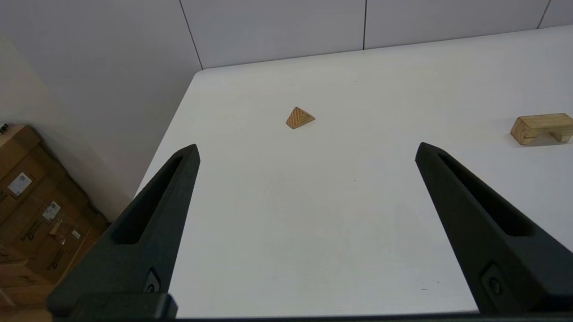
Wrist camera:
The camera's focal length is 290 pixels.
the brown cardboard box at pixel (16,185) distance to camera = 83 cm
